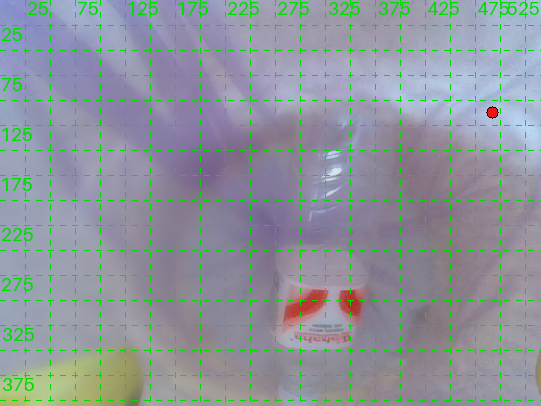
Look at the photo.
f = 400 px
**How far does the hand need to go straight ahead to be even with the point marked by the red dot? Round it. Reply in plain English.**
12 centimetres or so.

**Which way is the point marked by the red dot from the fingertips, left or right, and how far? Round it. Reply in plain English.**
8 centimetres right, more or less.

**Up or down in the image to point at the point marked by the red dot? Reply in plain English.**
Camera frame says up.

